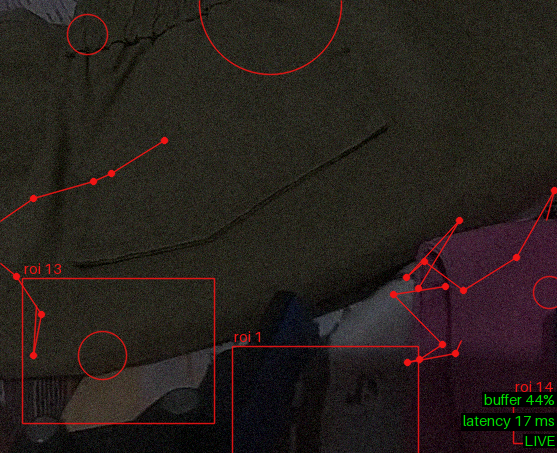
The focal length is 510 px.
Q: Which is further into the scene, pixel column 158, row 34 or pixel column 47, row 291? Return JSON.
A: {"answer": "pixel column 158, row 34"}
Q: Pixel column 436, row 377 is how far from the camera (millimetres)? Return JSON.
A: {"answer_mm": 117}
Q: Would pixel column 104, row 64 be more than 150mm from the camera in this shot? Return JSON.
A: {"answer": true}
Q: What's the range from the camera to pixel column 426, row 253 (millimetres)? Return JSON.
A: {"answer_mm": 122}
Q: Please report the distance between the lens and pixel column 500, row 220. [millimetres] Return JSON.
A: {"answer_mm": 126}
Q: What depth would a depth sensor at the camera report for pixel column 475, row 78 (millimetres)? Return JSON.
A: {"answer_mm": 131}
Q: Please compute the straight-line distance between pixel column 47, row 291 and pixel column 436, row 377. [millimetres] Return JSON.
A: {"answer_mm": 140}
